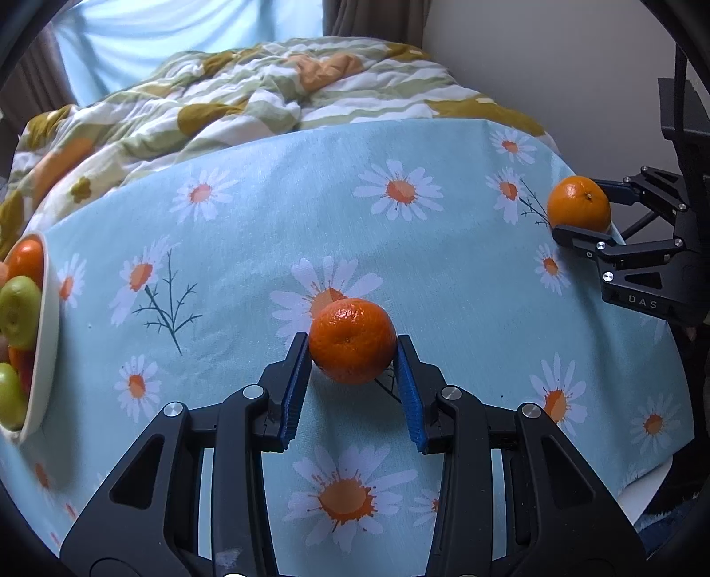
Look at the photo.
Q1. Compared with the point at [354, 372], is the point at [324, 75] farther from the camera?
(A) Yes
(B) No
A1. A

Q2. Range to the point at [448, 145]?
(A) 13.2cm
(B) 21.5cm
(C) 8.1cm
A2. B

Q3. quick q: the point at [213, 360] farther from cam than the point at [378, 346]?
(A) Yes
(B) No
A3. A

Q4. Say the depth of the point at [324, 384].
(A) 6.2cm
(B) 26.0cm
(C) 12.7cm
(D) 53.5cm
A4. C

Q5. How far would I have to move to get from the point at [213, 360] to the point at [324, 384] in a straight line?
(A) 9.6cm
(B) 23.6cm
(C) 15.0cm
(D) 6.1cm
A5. D

